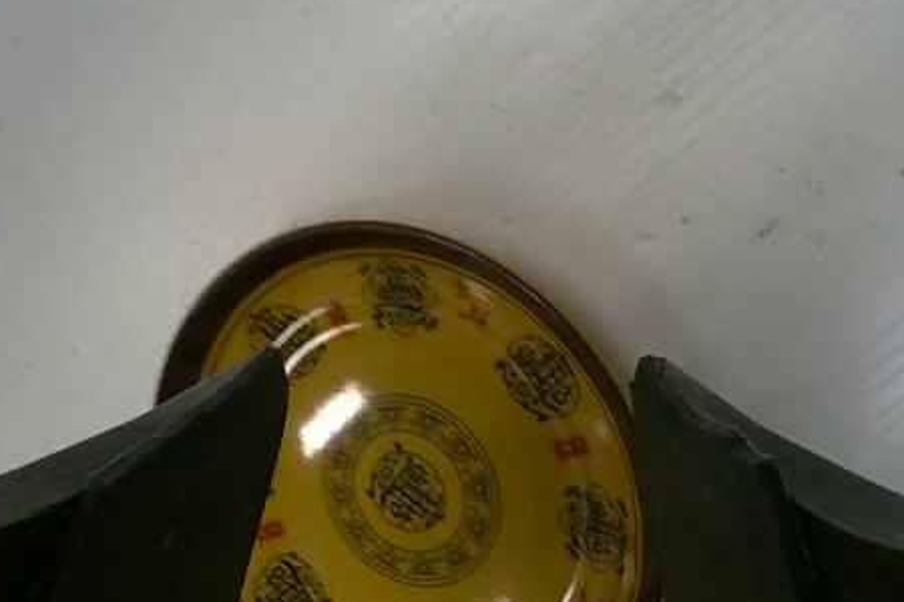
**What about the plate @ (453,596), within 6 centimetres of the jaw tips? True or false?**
False.

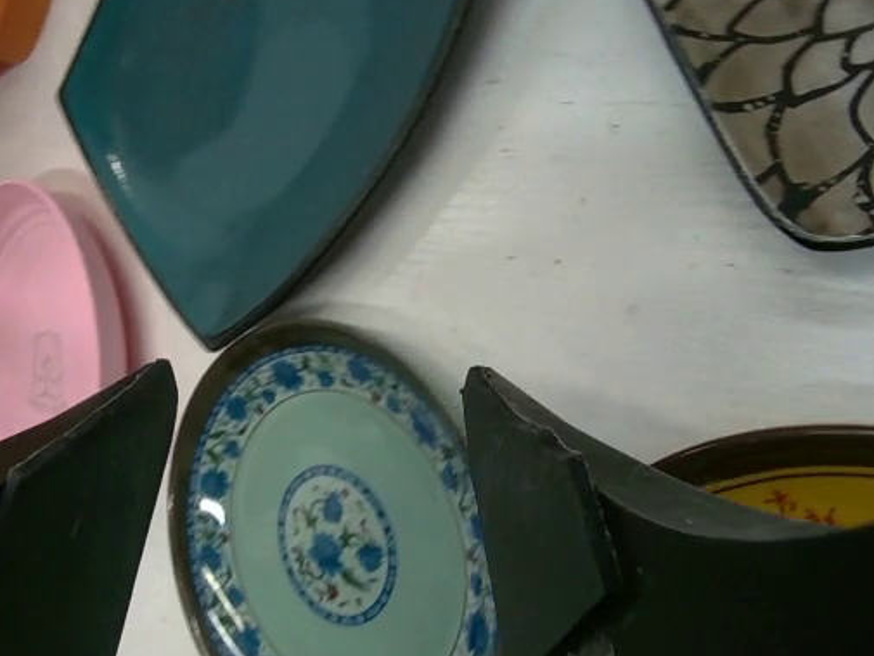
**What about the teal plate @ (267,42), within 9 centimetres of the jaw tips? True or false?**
False.

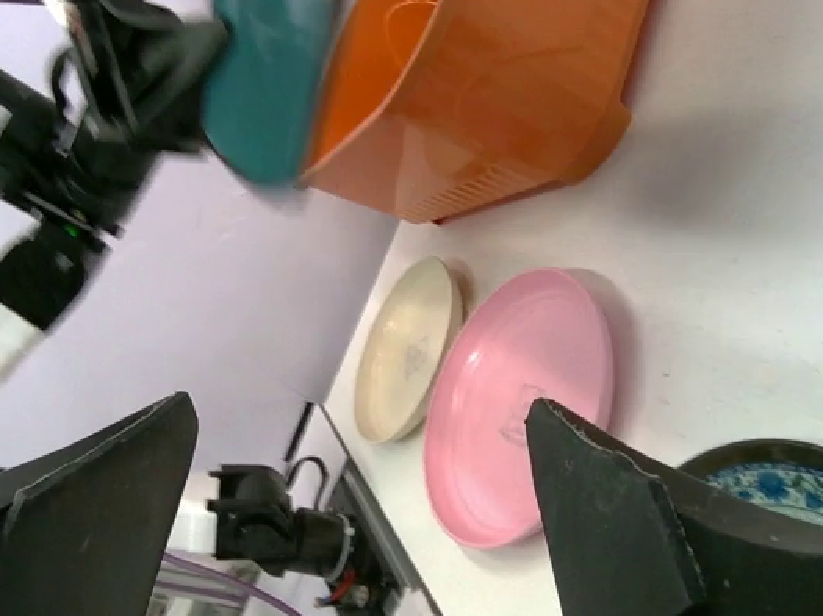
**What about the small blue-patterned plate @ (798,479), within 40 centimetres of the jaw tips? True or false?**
True.

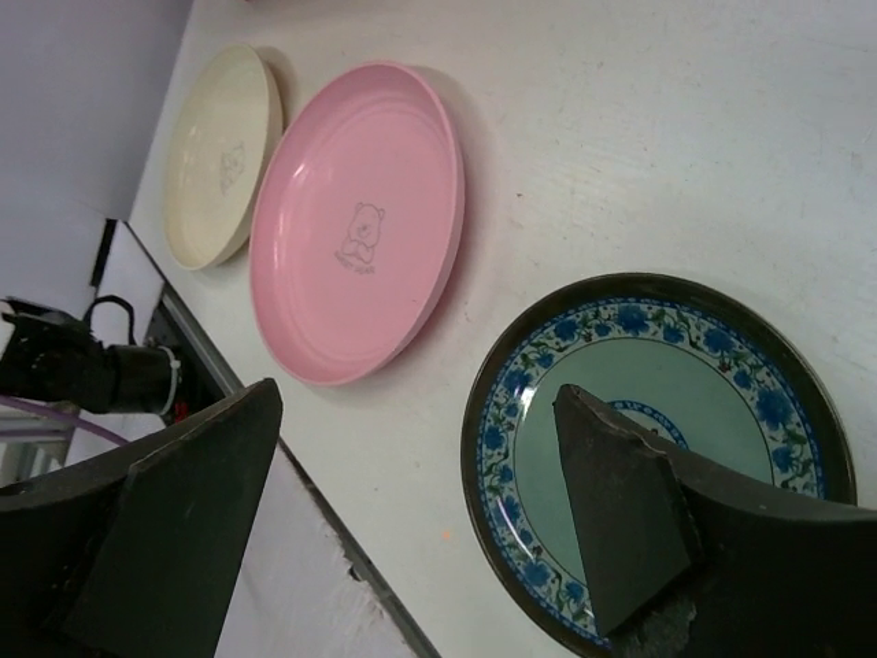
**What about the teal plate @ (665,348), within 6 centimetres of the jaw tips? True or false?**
False.

